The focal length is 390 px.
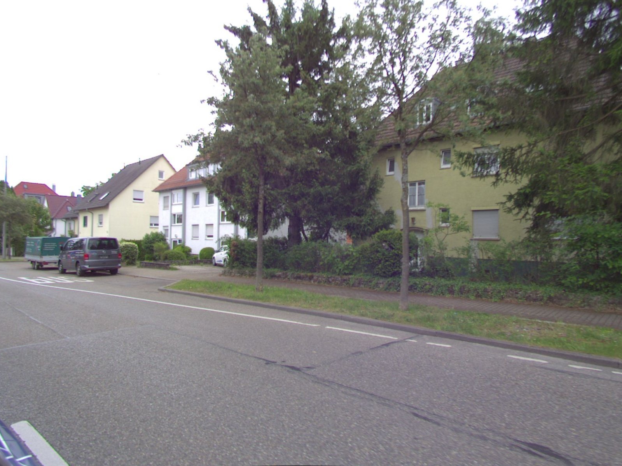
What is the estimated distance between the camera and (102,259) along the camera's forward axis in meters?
19.2

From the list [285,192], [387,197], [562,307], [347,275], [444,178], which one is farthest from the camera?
[387,197]

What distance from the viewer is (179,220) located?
3622cm

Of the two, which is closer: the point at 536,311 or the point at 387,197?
the point at 536,311

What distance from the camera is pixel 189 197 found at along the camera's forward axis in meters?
34.3

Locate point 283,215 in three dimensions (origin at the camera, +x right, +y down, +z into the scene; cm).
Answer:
(-109, -70, 1561)

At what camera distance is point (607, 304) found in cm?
832

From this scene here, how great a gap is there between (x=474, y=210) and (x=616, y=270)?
9703mm

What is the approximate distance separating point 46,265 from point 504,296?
83.1 ft

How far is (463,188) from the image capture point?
1850 centimetres

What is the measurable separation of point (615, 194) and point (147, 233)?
43365mm

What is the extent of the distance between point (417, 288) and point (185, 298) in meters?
6.77

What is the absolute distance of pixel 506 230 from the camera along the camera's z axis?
678 inches

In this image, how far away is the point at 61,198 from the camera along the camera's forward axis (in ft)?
239

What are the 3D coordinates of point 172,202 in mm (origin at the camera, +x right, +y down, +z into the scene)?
(-13012, -2809, 35899)

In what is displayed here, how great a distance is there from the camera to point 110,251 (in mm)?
19579

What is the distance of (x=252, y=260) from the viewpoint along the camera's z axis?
16491 mm

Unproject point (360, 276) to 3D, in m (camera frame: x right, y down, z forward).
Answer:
(1.62, 1.39, 12.81)

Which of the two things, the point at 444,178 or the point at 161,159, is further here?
the point at 161,159

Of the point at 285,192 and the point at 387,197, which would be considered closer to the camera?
the point at 285,192

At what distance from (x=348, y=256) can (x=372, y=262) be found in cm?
105

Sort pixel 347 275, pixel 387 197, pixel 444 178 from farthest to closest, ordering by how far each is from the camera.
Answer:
pixel 387 197 → pixel 444 178 → pixel 347 275

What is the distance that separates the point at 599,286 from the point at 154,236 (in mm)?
34566
